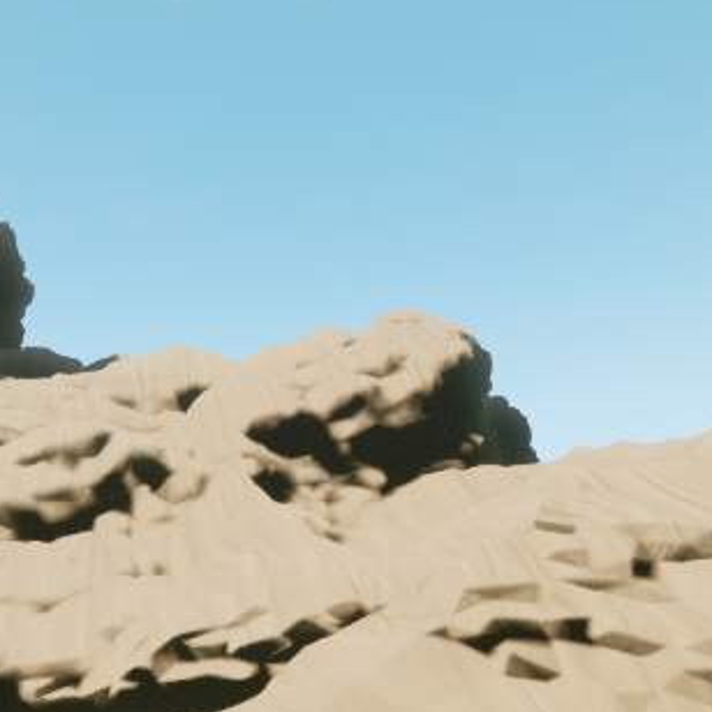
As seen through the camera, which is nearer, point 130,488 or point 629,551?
point 629,551

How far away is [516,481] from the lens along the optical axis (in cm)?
3234

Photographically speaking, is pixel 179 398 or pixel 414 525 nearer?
pixel 414 525

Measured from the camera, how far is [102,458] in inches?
1124

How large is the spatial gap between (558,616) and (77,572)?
14.3 metres

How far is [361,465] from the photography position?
33.5 meters

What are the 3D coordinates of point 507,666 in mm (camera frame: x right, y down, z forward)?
(3294, 7187, 18005)

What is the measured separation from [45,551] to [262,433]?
11273 mm

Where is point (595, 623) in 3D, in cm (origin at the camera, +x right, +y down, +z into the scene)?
(526, 614, 1828)

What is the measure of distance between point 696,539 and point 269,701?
1158 centimetres

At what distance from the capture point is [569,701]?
17421 millimetres

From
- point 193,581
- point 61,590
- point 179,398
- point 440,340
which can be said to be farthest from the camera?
point 179,398

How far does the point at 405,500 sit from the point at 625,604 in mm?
13521

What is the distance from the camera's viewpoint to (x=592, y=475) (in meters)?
25.7

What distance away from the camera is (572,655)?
18.1m

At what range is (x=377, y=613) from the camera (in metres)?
21.2

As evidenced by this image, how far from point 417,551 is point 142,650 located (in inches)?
322

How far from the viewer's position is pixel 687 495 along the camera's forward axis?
79.5 feet

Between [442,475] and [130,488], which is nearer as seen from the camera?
[130,488]

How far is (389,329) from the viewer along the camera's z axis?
138 ft

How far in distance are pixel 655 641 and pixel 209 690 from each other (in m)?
10.9

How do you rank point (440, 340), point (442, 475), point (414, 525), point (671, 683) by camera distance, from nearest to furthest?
point (671, 683)
point (414, 525)
point (442, 475)
point (440, 340)

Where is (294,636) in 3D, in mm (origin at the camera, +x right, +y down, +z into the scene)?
(-1806, 7690, 20237)
